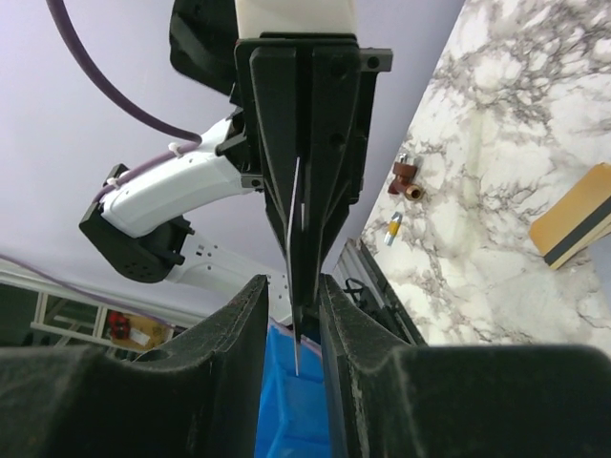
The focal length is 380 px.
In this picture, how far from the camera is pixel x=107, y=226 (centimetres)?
about 40.6 cm

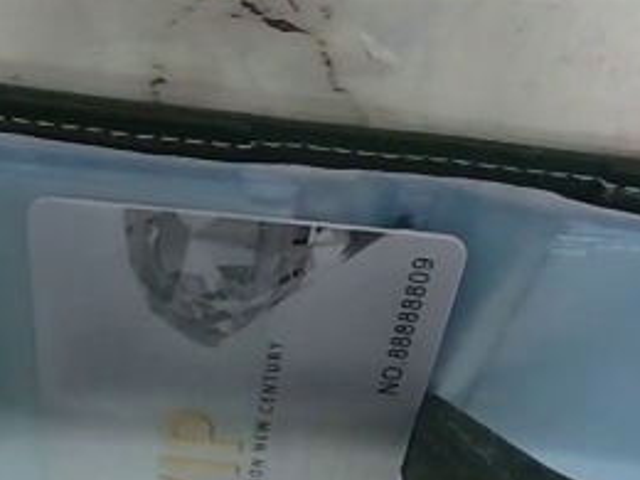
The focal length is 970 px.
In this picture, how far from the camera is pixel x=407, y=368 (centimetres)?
about 13.7 cm

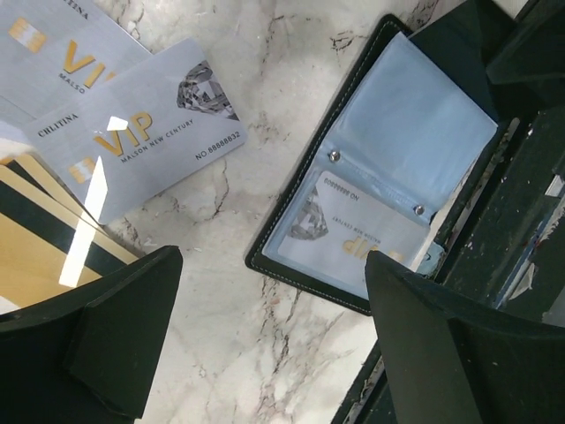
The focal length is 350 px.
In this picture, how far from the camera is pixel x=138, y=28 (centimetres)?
about 15.4 cm

